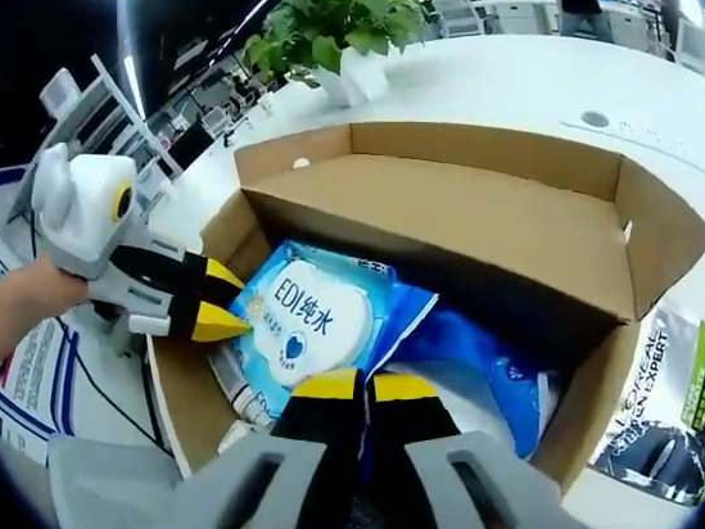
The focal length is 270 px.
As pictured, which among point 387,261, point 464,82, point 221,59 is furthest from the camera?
point 221,59

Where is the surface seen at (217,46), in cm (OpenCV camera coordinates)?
(-323.7, -497.6, 415.1)

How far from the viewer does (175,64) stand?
369.6cm

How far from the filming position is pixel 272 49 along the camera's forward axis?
0.39 metres

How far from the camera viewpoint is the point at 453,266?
0.329 ft

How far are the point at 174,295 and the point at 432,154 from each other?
25.5 centimetres

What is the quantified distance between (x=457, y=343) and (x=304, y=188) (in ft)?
0.49

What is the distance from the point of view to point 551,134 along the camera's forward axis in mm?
214

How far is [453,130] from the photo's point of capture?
0.21 meters

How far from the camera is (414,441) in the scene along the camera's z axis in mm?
62

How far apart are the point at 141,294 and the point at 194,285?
0.05 meters

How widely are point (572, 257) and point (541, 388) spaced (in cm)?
5.5

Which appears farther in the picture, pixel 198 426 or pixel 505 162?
pixel 505 162

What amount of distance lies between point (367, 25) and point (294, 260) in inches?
17.35

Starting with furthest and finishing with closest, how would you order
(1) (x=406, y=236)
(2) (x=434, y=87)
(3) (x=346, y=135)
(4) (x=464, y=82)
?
(2) (x=434, y=87) > (4) (x=464, y=82) > (3) (x=346, y=135) > (1) (x=406, y=236)

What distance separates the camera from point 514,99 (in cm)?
28.1

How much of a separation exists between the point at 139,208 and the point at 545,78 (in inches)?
98.46

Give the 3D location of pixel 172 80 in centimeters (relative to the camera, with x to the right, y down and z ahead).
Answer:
(-424.1, -414.8, 409.4)

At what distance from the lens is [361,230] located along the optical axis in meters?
0.13

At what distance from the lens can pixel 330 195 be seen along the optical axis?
0.17 metres

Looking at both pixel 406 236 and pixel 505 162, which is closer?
pixel 406 236

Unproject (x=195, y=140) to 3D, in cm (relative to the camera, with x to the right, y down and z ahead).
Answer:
(-155.8, -118.9, 213.0)

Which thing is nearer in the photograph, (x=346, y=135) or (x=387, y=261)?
(x=387, y=261)
